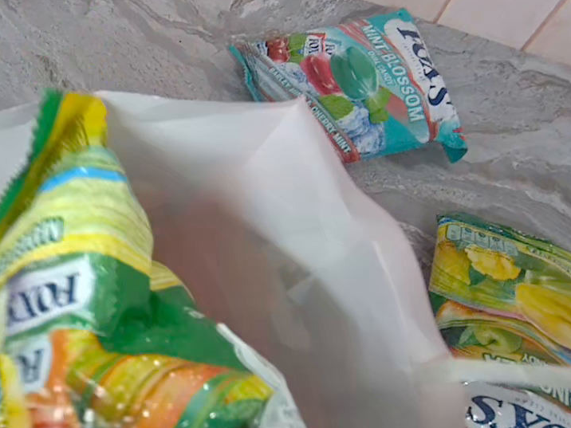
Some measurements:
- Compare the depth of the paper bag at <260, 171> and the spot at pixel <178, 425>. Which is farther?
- The paper bag at <260, 171>.
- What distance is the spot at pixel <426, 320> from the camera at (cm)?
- 15.0 cm.
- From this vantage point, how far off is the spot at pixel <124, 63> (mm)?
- 469 mm.
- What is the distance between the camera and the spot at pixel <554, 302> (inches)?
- 16.9 in.
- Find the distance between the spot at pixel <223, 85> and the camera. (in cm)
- 48.2 cm.
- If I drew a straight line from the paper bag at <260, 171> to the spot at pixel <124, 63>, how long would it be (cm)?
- 35.0 cm.
